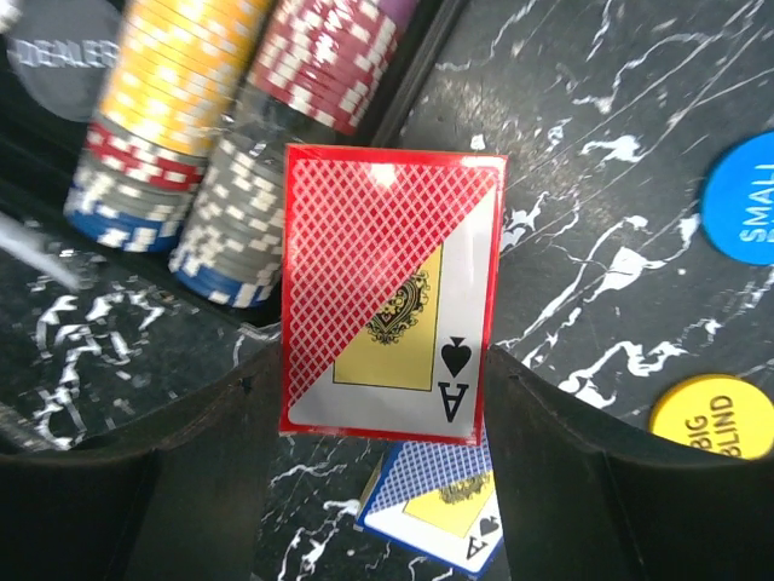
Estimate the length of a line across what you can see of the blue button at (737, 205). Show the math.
True size ≈ 4.3 cm
Endpoints: (737, 147), (737, 259)
Size in the image = 259 - 147 = 112 px
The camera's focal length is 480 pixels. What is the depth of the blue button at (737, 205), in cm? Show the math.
Depth = focal length * true size / size in the image = 480 * 4.3 / 112 = 18.4 cm
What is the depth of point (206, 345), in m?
0.23
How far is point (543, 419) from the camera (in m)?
0.09
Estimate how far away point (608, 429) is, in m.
0.08
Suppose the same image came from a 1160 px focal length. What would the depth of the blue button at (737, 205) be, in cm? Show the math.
Depth = focal length * true size / size in the image = 1160 * 4.3 / 112 = 44.5 cm
